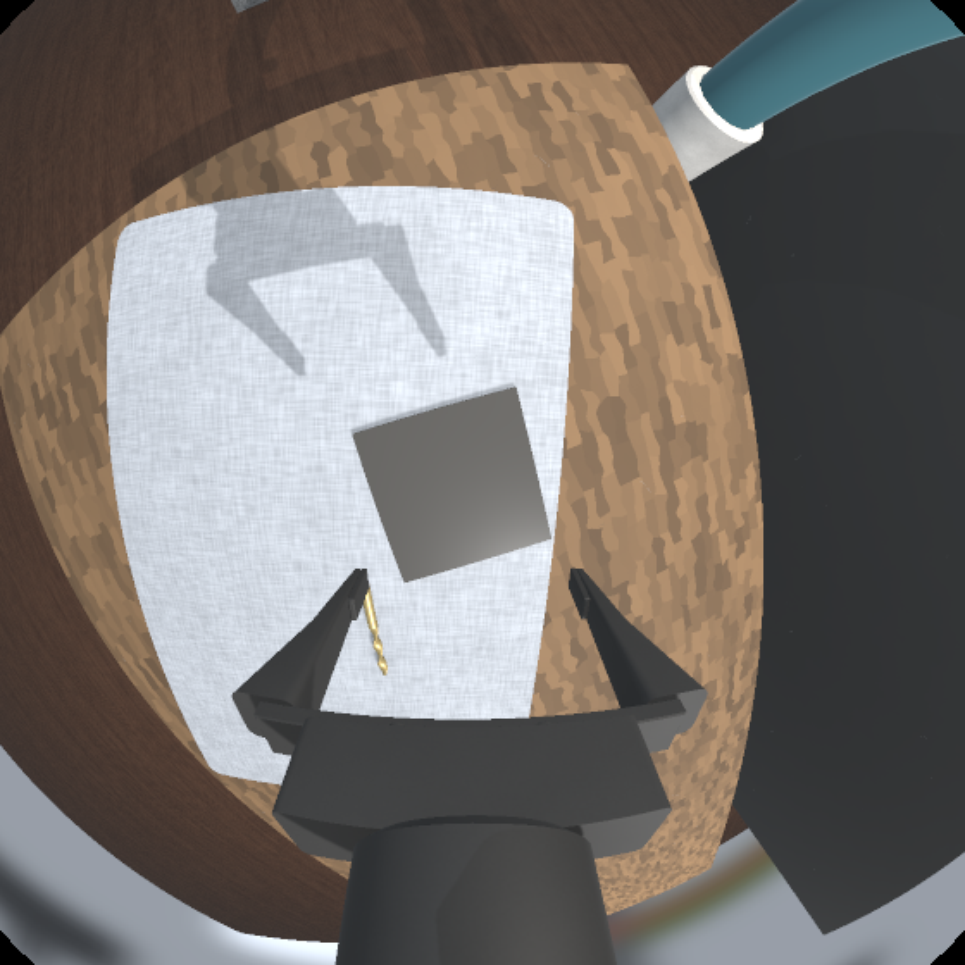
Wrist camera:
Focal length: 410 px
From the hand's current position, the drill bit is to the left.
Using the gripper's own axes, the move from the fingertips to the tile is 0 inches left, 0 inches up and 4 inches forward.
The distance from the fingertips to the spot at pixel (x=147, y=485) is 10 inches.
